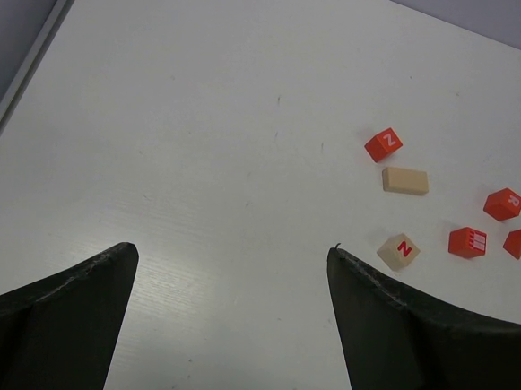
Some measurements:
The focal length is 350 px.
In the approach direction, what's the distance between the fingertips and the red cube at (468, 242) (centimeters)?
Depth-wise, along the approach, the red cube at (468, 242) lies in front of the fingers by 16.9 cm.
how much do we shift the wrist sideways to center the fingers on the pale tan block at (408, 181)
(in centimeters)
Centering the tool tip on the pale tan block at (408, 181) calls for a sideways translation of 22.0 cm right.
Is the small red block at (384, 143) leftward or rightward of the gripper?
To line up with the small red block at (384, 143), the gripper must shift right.
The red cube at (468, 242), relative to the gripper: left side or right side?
With the gripper as reference, the red cube at (468, 242) sits to the right.
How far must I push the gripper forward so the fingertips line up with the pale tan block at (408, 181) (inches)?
The approach-axis offset between the TCP and the pale tan block at (408, 181) is 9.7 in.
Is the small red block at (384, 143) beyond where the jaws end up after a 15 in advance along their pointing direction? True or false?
False
